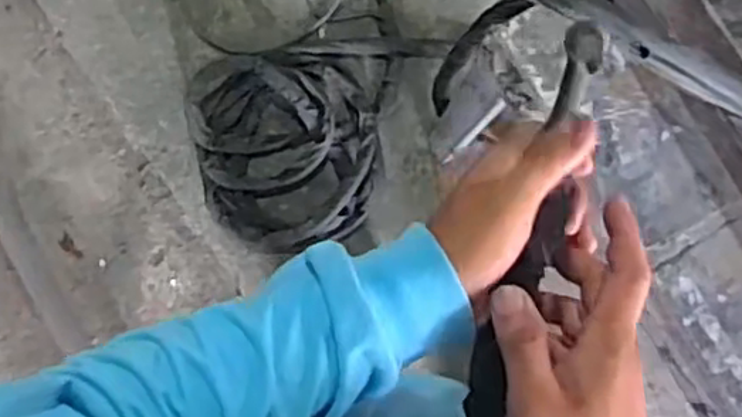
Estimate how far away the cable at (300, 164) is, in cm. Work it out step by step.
Edges: (285, 50), (285, 255)
Actual span ≈ 35.6 cm
Span in the image = 255 - 50 = 205 px
Focal length ≈ 850 px
Distance from the camera = focal length * actual span / span in the image = 850 * 35.6 / 205 = 147.6 cm
